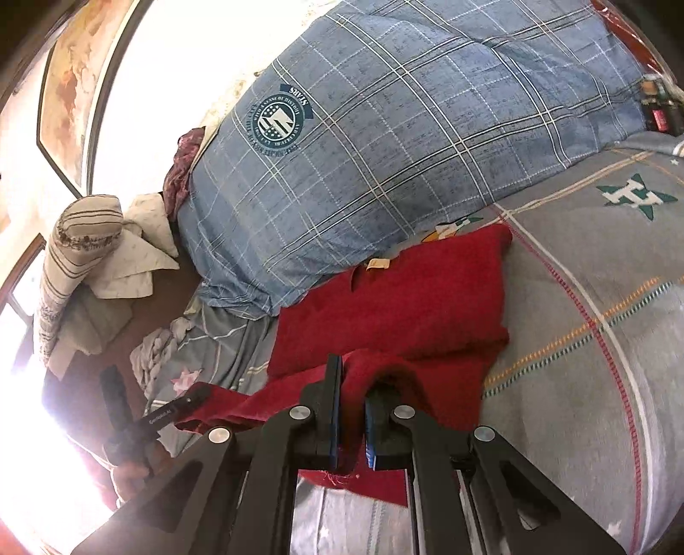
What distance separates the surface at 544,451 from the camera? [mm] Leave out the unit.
115
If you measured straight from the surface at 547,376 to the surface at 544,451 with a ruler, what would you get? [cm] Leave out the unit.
5.7
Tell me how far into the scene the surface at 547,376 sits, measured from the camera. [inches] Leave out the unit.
5.7
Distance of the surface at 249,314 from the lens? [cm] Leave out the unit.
63.5
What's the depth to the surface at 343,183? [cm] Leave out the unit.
43.3
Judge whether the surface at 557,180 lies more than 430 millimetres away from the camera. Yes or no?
no
